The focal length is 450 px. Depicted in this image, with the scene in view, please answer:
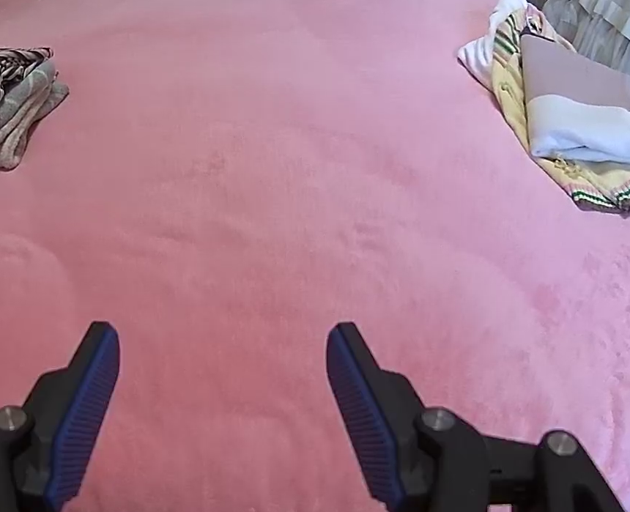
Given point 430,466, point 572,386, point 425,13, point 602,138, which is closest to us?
point 430,466

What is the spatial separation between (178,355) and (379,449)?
300mm

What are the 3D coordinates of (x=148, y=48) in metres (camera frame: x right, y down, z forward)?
(-0.298, -0.384, 0.723)

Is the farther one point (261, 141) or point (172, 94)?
point (172, 94)

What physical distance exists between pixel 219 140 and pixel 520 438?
0.474 metres

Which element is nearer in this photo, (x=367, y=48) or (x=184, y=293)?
(x=184, y=293)

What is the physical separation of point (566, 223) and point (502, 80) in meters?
0.266

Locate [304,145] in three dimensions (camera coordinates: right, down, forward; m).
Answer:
(-0.011, -0.135, 0.540)

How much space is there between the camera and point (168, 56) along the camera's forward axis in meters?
0.699

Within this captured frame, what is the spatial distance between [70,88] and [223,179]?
385mm

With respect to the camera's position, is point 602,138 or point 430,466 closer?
point 430,466

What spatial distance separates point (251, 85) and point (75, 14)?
674mm

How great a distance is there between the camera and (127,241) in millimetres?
433

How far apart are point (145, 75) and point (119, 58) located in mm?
104

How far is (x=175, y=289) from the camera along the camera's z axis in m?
0.399

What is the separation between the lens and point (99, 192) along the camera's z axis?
478 millimetres

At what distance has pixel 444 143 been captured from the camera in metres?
0.556

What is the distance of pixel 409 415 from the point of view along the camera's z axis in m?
0.091

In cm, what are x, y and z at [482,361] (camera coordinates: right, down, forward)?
(15.0, 9.3, 36.9)

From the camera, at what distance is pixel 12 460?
0.063 metres

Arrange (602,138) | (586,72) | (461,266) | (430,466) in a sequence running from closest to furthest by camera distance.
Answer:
(430,466), (461,266), (602,138), (586,72)

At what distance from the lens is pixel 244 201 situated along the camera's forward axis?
475mm

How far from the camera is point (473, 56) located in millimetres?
689
